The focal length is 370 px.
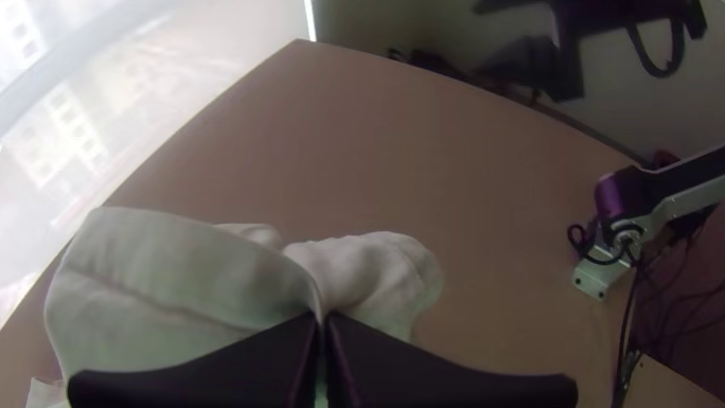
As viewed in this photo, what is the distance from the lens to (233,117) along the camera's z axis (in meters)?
0.597

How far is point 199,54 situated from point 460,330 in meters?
0.805

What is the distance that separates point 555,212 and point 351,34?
87.1cm

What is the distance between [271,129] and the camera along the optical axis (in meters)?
0.571

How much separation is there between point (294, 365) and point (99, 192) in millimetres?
831

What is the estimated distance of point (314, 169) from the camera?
1.694 ft

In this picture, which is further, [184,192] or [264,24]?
[264,24]

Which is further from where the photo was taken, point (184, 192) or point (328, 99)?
point (328, 99)

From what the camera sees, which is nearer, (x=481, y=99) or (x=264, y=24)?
(x=481, y=99)

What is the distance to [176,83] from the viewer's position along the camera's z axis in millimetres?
743

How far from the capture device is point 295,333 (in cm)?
7.9

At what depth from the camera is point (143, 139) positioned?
726mm

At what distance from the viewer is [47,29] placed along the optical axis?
0.409 m

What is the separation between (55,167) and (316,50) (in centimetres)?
60.4

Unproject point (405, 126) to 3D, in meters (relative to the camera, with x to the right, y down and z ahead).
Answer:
(0.069, -0.122, 0.569)

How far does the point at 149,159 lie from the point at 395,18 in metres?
0.792

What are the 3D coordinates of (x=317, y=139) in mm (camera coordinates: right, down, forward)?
(-68, -100, 553)

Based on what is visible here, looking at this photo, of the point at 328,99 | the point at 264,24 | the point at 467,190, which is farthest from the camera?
the point at 264,24

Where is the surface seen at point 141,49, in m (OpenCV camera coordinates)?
(-0.456, -0.340, 0.623)

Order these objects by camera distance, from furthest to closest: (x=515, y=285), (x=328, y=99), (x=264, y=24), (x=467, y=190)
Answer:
(x=264, y=24), (x=328, y=99), (x=467, y=190), (x=515, y=285)

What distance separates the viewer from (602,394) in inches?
12.30

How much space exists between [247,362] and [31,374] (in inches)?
21.02

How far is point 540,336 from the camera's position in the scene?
0.363 meters
